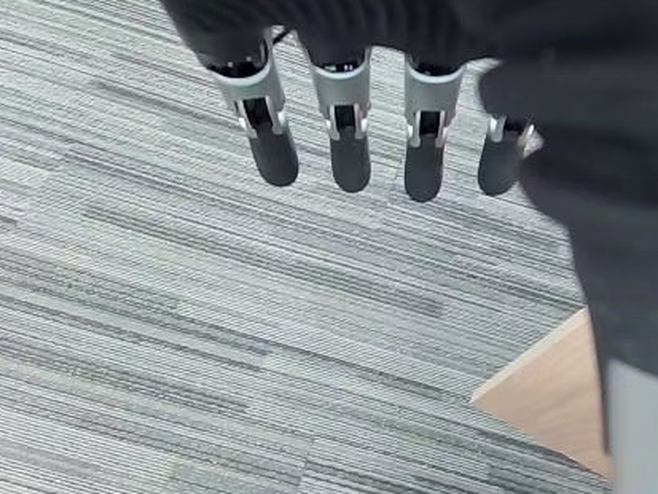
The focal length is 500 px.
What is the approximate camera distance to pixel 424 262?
59.6 centimetres

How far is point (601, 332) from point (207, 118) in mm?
659

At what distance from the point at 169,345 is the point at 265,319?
0.330 ft

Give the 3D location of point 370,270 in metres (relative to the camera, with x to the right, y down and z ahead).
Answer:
(0.049, 0.028, 0.586)

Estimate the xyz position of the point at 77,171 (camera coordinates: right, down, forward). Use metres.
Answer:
(-0.292, -0.086, 0.621)

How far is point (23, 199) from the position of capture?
1.956ft

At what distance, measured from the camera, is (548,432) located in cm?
43.4

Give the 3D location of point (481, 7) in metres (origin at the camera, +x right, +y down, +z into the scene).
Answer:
(0.019, -0.029, 0.062)

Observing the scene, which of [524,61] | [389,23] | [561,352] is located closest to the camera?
[524,61]

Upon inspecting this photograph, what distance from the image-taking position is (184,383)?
509 mm

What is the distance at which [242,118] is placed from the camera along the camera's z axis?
157 mm

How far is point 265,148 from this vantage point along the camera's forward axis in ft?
0.56

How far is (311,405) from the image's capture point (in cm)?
50.4

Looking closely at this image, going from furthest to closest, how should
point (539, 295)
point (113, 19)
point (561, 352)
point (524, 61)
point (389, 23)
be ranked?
point (113, 19) → point (539, 295) → point (561, 352) → point (389, 23) → point (524, 61)

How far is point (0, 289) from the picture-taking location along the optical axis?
1.787 feet

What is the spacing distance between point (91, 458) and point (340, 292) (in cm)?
29.4

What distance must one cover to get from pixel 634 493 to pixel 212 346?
49.2 cm

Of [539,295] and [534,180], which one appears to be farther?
[539,295]

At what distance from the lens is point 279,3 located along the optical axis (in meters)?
0.08

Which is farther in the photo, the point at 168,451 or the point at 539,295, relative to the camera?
the point at 539,295

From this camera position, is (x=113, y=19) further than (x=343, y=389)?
Yes

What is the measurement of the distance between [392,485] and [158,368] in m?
0.27
